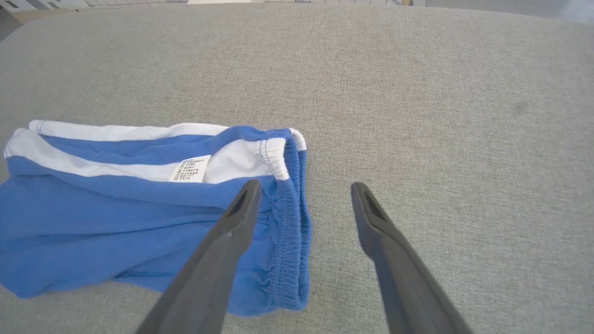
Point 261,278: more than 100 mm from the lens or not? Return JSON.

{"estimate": true}

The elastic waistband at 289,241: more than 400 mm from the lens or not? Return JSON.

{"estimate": false}

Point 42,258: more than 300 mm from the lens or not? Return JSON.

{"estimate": false}

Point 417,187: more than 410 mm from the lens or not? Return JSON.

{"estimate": false}

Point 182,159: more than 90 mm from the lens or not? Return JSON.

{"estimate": true}

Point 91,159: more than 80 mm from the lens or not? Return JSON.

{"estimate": true}

